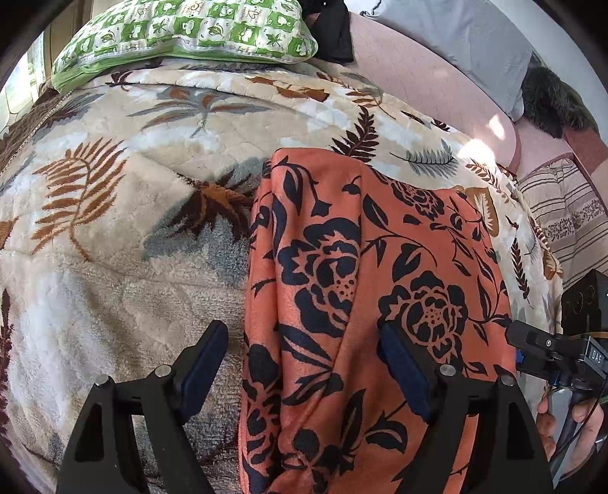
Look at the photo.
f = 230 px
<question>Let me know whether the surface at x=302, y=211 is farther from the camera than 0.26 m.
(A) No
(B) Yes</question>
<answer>A</answer>
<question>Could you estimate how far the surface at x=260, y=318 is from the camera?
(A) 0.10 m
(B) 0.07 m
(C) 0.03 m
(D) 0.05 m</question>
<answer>A</answer>
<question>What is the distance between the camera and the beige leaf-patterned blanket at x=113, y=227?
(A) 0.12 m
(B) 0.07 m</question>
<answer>A</answer>
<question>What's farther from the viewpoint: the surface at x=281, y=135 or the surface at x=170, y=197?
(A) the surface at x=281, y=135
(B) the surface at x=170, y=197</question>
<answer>A</answer>
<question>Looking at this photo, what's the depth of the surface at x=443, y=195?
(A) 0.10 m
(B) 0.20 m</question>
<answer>B</answer>
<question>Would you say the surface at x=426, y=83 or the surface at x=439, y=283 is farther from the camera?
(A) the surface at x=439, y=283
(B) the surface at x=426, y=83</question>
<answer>B</answer>
